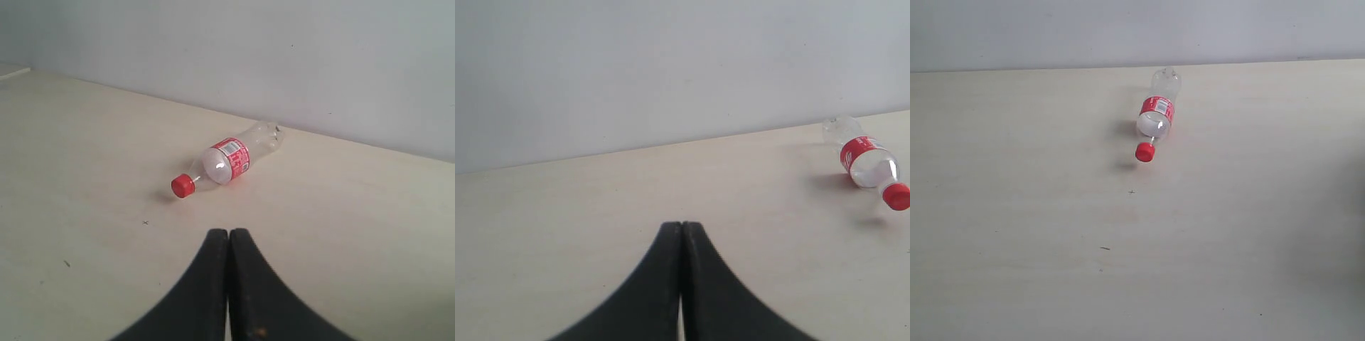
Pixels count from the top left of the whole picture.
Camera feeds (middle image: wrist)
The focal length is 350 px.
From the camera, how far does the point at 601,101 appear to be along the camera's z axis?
65.2 cm

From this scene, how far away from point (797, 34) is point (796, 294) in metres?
0.48

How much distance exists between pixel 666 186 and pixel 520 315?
0.880 feet

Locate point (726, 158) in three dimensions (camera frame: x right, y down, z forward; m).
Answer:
(0.082, 0.007, 0.629)

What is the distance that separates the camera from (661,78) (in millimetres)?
650

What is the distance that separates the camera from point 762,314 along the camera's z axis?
67 mm

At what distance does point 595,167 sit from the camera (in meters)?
0.64

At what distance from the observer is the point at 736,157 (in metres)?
0.63

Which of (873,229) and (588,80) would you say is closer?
(873,229)

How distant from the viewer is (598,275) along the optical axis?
0.40 metres

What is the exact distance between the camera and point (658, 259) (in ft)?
0.29

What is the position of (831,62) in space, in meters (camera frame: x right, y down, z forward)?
(0.295, -0.181, 0.693)

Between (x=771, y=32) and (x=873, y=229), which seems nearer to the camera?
(x=873, y=229)

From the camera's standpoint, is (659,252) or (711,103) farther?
(711,103)

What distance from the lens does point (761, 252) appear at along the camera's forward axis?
409 millimetres

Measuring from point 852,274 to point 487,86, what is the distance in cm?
61.0

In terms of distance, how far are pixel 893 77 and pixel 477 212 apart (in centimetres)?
81.4
